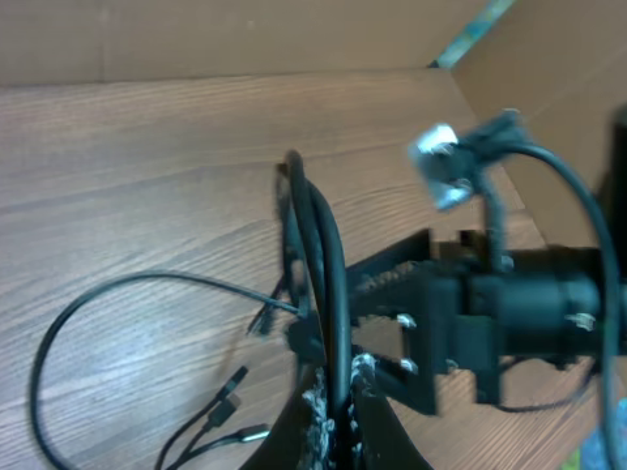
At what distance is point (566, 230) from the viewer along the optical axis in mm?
849

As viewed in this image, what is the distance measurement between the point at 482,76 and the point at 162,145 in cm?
71.0

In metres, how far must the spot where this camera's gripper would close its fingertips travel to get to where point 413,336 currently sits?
0.100

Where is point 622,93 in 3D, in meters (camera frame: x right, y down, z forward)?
(0.547, -0.252, 0.704)

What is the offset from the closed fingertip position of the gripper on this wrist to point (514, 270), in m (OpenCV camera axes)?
(0.092, -0.016, 0.106)

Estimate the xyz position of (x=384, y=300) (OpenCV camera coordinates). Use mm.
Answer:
(33, 30, 190)

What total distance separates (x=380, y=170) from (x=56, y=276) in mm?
520

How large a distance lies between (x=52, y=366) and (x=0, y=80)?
1.186 feet

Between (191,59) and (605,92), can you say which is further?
(605,92)

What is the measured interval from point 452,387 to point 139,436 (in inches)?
17.64

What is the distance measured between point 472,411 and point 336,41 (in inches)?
26.10

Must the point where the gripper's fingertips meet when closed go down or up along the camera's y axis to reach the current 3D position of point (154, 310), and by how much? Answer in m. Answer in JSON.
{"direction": "down", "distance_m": 0.057}

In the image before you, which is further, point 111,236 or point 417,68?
point 417,68

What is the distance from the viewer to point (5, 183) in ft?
1.707

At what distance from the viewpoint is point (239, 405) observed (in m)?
0.525

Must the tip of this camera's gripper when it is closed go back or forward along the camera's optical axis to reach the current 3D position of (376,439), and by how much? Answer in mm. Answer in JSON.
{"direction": "back", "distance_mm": 34}

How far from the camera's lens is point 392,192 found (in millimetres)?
763

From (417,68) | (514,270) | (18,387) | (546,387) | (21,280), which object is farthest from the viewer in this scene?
(417,68)

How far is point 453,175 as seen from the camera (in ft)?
0.651

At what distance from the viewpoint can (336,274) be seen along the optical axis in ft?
0.324

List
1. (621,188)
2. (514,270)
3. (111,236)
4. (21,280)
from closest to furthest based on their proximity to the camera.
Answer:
(621,188)
(514,270)
(21,280)
(111,236)

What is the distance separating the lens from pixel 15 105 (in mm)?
560

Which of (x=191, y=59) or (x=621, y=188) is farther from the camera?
(x=191, y=59)

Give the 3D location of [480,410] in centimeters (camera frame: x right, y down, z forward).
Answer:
(26.7, 28.1, 65.7)

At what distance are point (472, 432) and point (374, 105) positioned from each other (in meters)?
0.611

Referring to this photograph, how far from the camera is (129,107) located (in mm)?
623

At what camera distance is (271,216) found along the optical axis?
2.112ft
